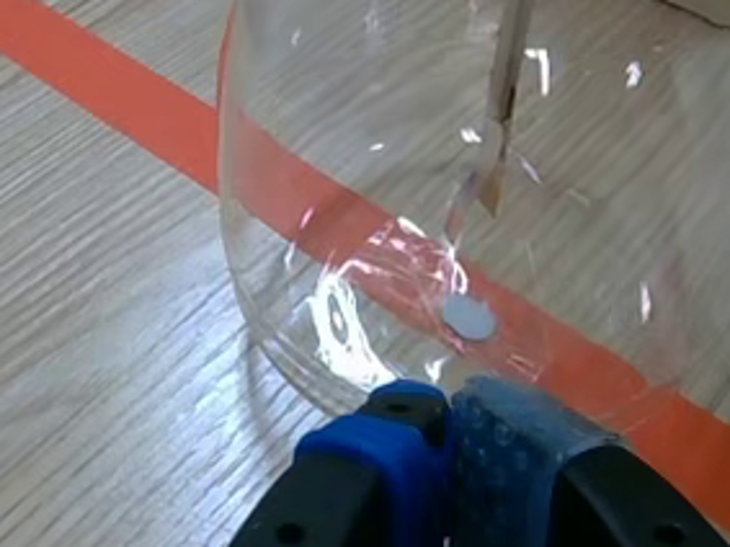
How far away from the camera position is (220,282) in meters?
0.209

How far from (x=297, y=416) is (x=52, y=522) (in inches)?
1.87

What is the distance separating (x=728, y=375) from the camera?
0.196 meters

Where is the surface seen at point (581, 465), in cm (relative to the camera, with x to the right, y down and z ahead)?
(2.5, 2.2, 11.6)

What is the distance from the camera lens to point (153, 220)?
0.722ft

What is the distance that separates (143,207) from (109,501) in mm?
72

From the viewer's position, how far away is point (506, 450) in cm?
12.5

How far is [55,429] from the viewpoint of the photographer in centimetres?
18.6

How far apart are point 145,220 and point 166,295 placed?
0.070ft

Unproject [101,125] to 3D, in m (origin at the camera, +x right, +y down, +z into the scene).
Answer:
(-0.061, -0.034, 0.239)

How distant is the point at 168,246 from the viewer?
0.216 m

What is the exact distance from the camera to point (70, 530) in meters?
0.172

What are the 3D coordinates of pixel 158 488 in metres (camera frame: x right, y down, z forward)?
(-0.037, 0.038, 0.178)

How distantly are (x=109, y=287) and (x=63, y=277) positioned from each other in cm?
1.0

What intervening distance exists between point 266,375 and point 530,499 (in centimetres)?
8.5

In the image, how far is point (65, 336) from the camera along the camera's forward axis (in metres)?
0.200

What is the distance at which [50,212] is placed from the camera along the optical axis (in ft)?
0.726
